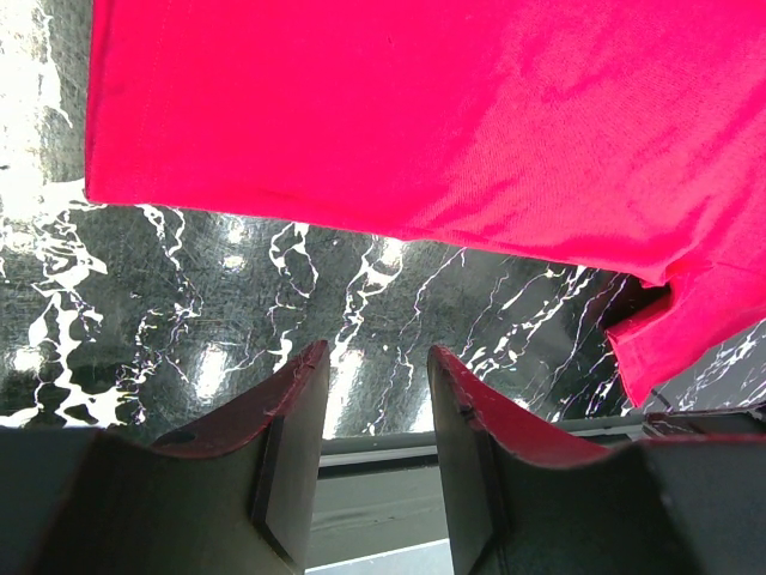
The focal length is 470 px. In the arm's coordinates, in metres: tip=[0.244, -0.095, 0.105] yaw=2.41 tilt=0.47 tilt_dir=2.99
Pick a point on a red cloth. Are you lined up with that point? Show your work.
Red cloth: at (589, 132)
Spot straight below the gripper: (304, 227)
Offset right in the image ≈ 0.159 m
Offset up in the image ≈ 0.029 m
Image right, in the arm's axes = (cos(yaw), sin(yaw)) = (cos(2.41), sin(2.41)) = (-0.744, 0.668)
Image up, in the arm's axes = (-sin(yaw), cos(yaw)) = (-0.668, -0.744)
Move = offset right × image right + offset up × image up = 0.159 × (-0.744, 0.668) + 0.029 × (-0.668, -0.744) = (-0.138, 0.085) m
New position = tip + move = (0.244, -0.095) + (-0.138, 0.085) = (0.106, -0.010) m
Distance to move = √((-0.138)² + 0.085²) = 0.162 m
Lined up (within 0.02 m)? 0.162 ≥ 0.02, so no
